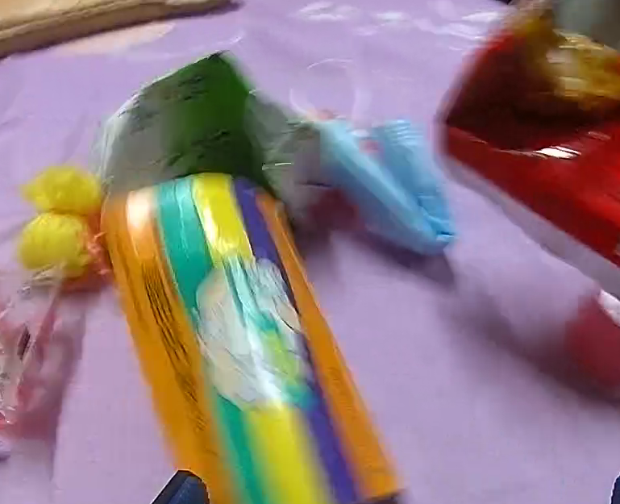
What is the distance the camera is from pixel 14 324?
18.3 centimetres

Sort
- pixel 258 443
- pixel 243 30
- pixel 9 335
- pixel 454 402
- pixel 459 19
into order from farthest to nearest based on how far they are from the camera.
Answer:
pixel 459 19
pixel 243 30
pixel 9 335
pixel 454 402
pixel 258 443

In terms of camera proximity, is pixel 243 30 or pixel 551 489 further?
pixel 243 30

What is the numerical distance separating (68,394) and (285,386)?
94 mm

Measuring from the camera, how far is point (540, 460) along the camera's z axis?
0.14m

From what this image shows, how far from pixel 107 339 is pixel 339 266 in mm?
100

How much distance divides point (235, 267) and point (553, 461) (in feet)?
0.39

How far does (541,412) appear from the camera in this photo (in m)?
0.15

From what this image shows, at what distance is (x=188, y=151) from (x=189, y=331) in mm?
95

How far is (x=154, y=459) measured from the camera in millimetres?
141

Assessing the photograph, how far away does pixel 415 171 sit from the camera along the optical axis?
20.0cm

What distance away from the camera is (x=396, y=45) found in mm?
459

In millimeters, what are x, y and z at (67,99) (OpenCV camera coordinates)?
(-202, -129, 360)

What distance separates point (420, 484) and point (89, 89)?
1.267ft

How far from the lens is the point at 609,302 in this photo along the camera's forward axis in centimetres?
15.8

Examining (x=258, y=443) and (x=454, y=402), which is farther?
(x=454, y=402)

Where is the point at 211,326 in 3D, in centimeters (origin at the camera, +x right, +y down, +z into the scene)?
(-2.5, 1.8, 12.3)

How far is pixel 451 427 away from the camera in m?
0.15

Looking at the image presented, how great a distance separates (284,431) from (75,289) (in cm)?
13.2

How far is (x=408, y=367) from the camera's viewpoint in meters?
0.17

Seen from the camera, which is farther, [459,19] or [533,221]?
[459,19]

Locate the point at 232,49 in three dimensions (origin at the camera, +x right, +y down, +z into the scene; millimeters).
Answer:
(-79, -190, 438)

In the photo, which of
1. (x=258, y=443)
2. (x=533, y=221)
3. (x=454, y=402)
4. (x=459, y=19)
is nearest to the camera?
(x=258, y=443)
